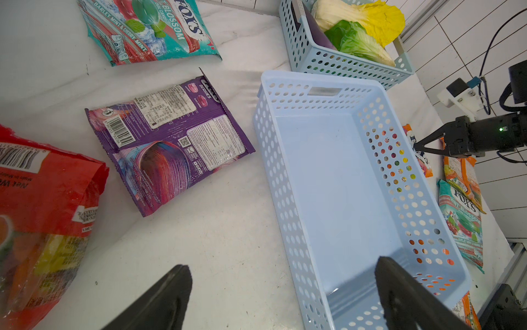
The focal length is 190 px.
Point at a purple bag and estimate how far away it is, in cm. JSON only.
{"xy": [171, 135], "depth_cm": 22.6}
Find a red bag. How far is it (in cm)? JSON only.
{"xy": [53, 204], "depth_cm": 14.8}
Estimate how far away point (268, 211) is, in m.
0.27
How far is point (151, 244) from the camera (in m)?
0.20
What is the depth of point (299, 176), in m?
0.31
